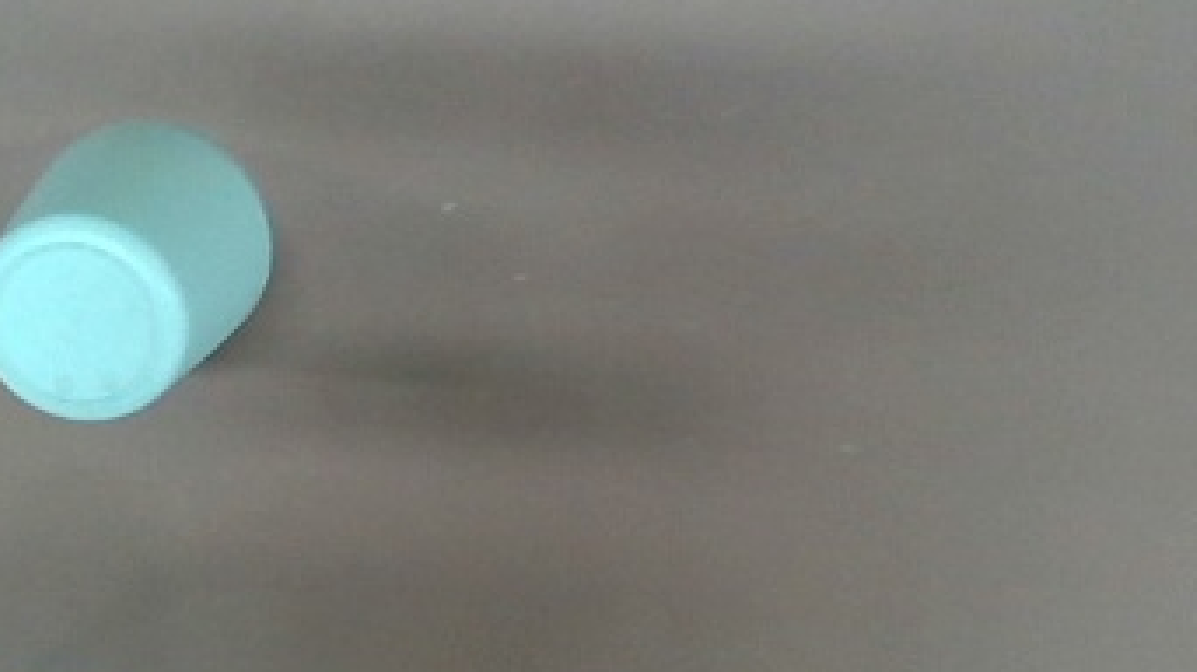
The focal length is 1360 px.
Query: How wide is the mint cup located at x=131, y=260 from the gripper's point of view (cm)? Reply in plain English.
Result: I'd put it at 6.3 cm.
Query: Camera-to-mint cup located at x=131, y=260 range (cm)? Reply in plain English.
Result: The depth is 34.5 cm.
